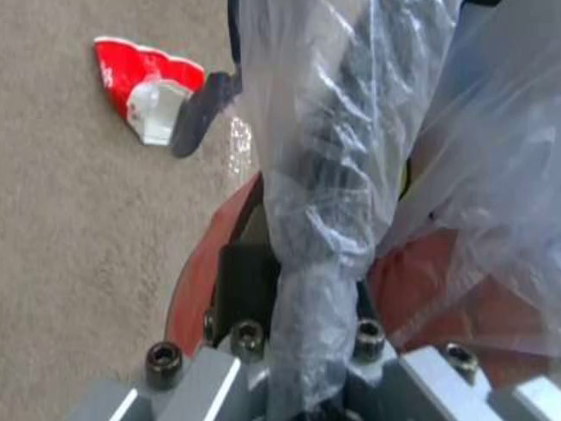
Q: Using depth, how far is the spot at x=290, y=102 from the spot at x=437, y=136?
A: Approximately 105 millimetres.
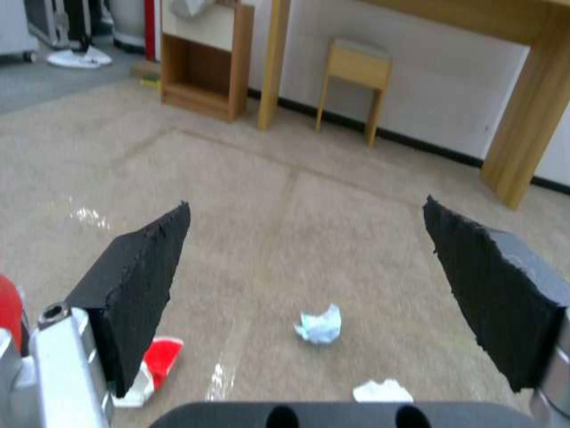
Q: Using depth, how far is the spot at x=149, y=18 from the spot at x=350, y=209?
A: Approximately 1912 millimetres.
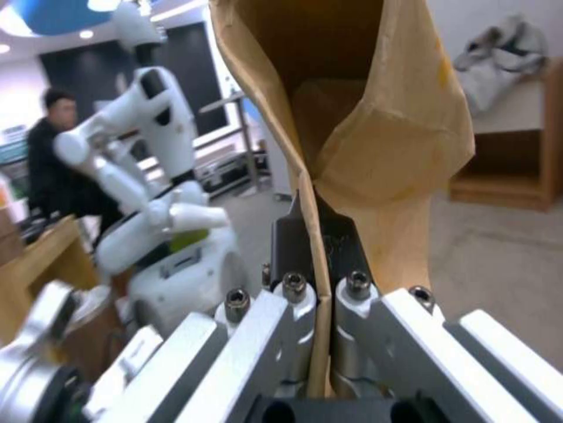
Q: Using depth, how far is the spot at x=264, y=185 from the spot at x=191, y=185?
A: Approximately 1769 millimetres.
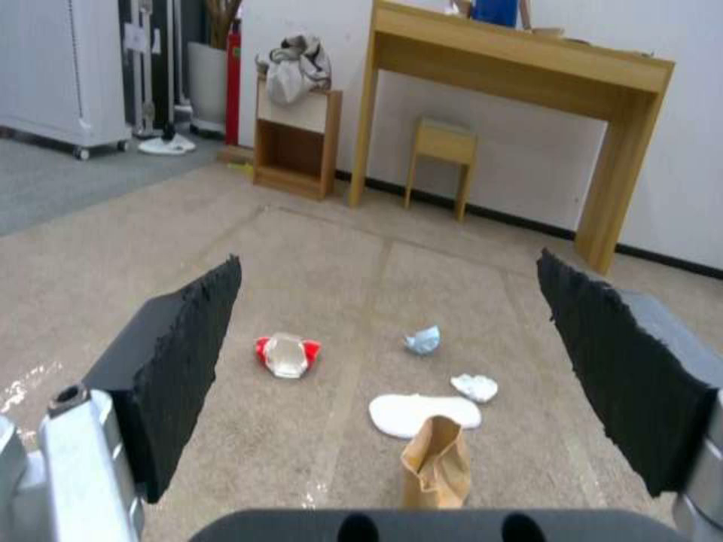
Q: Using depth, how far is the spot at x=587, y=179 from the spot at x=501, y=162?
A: Approximately 515 millimetres.
